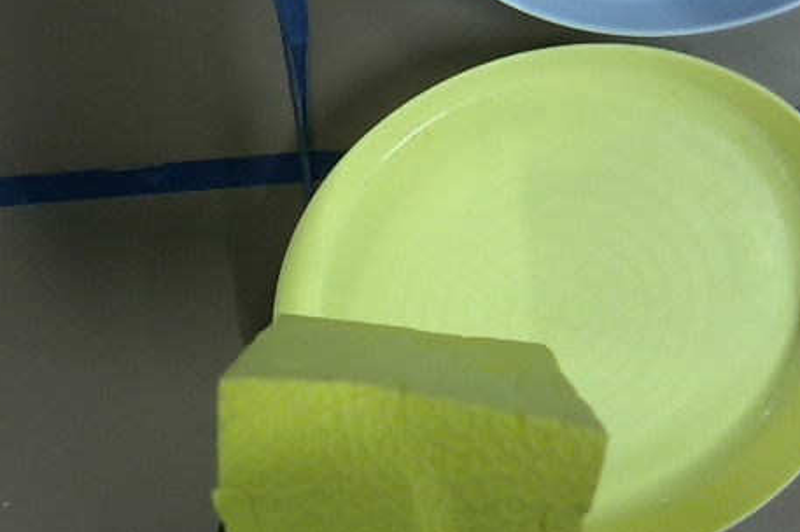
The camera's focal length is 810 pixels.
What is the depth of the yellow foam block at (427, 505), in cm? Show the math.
Physical size ≈ 5.5 cm
Edges: (216, 495), (583, 514)
Size in the image = √((583 − 216)² + (514 − 495)²) = 367 px
Depth = focal length × physical size / size in the image = 810 × 5.5 / 367 = 12.1 cm
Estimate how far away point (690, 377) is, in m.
0.280
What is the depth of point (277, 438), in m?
0.121
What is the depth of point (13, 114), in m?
0.268
